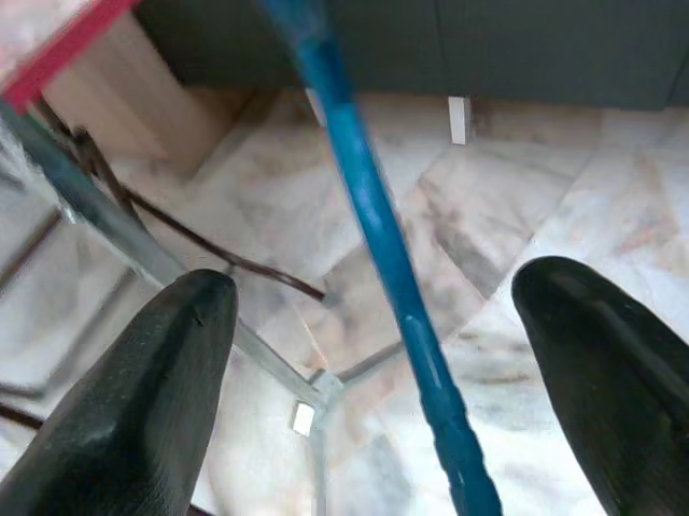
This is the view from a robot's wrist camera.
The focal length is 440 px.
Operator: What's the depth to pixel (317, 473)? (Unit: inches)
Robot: 23.2 inches.
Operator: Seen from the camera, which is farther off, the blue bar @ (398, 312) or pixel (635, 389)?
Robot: The blue bar @ (398, 312).
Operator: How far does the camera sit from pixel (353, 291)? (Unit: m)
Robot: 0.949 meters.
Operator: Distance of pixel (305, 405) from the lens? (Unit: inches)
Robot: 20.6 inches.
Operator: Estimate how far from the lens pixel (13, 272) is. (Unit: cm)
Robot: 62.7 centimeters.
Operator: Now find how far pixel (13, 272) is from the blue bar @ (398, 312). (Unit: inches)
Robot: 28.5 inches.
